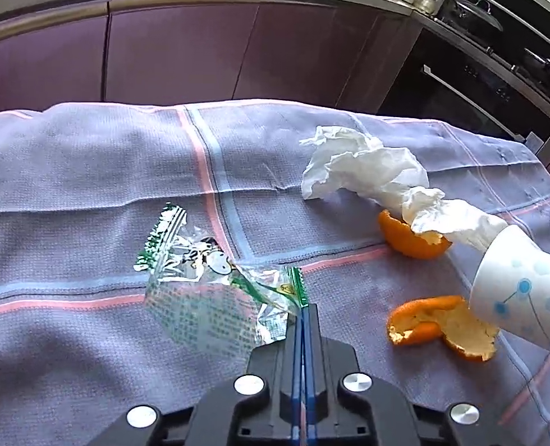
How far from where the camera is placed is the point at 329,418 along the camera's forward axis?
6.9 cm

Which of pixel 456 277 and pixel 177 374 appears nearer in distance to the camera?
pixel 177 374

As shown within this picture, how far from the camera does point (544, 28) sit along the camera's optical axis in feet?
3.85

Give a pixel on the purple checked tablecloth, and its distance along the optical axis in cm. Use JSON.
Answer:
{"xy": [44, 201], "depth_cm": 16.0}

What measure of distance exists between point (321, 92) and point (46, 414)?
121.9 cm

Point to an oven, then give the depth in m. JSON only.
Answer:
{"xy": [465, 89], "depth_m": 1.304}

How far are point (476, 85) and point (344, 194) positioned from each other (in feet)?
4.75

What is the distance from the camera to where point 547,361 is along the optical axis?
201 millimetres

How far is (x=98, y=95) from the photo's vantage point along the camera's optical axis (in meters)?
0.47

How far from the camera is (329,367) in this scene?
8.8 centimetres

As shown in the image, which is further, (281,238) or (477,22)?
(477,22)

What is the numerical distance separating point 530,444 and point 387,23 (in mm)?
1480

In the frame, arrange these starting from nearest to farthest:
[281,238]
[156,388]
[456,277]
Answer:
[156,388] → [281,238] → [456,277]

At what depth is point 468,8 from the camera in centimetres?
118.3

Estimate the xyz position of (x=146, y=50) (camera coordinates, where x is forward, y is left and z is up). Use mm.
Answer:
(485, 213, 281)

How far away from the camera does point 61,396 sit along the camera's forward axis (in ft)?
0.36

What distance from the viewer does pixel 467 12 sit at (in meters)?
1.19

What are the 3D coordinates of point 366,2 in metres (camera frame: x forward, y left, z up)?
(0.919, -0.280, 0.714)

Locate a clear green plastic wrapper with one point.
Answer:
[207,291]

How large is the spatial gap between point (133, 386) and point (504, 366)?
0.765 feet
